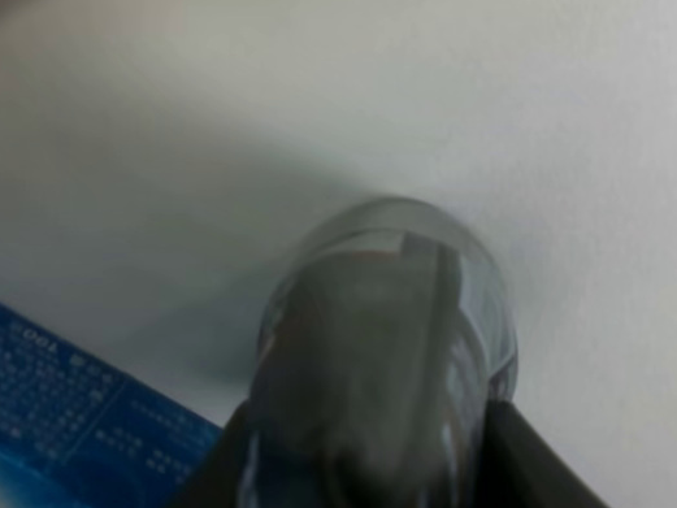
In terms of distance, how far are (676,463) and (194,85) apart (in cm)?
13.2

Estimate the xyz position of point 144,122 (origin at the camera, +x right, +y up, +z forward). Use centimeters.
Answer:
(-4.0, 2.7, 16.2)

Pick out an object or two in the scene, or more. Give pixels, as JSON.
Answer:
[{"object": "dark bottle", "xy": [385, 368]}]

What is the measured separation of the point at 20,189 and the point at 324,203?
6.5 cm

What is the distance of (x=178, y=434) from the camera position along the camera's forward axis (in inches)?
6.79

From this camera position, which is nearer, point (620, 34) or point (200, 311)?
point (620, 34)

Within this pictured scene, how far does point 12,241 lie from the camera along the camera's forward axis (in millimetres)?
173

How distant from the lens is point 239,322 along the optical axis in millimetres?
173

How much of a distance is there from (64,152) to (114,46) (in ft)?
0.082

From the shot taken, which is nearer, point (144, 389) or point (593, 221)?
point (593, 221)

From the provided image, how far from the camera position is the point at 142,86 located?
16.0 cm

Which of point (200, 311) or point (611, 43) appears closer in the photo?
point (611, 43)

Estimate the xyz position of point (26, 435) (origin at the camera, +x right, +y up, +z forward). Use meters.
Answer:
(-0.058, -0.034, 0.148)

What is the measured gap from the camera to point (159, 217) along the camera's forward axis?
0.551 ft

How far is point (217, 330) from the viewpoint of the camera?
175 mm

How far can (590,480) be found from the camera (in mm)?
177

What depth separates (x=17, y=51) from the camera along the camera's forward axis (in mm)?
161

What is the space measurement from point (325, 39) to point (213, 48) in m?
0.022
